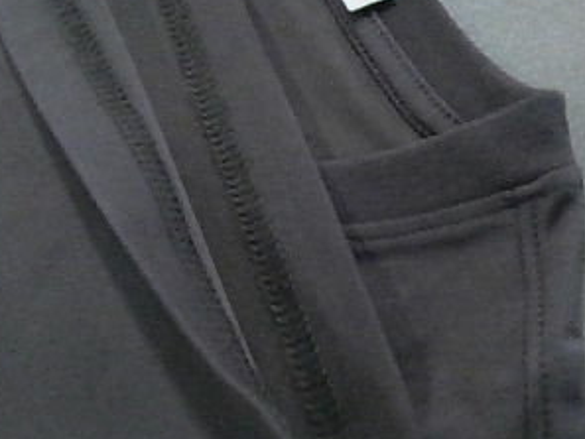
**From this vantage point, how far off is point <481, 315>? Give it in mm. A rough figure will do.**
191 millimeters or so.

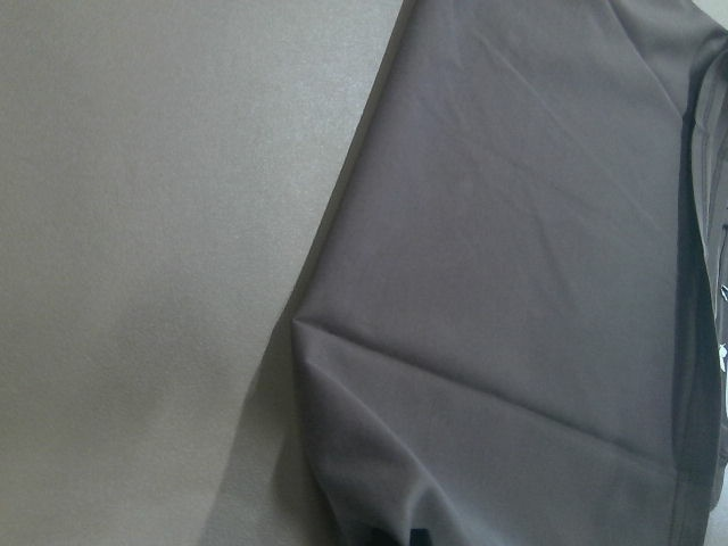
**From this vantage point, how far off is point <521, 411>? Give it in mm. A rough figure will do.**
263 millimeters or so.

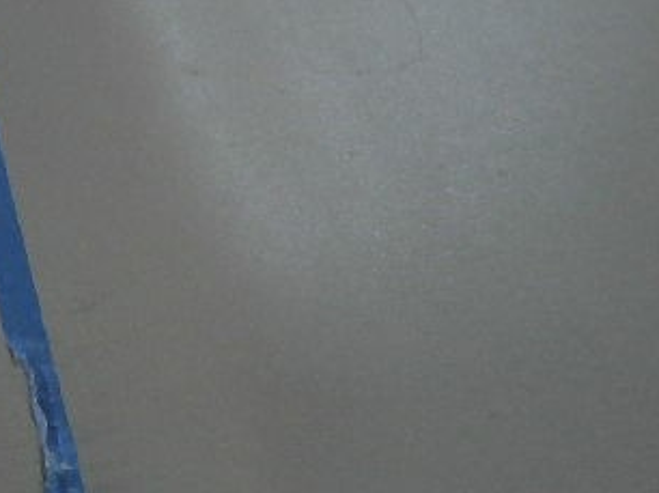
**From this vantage point, how far off is point <276, 121>? Give it in mm. A rough figure will do.**
286 millimeters or so.

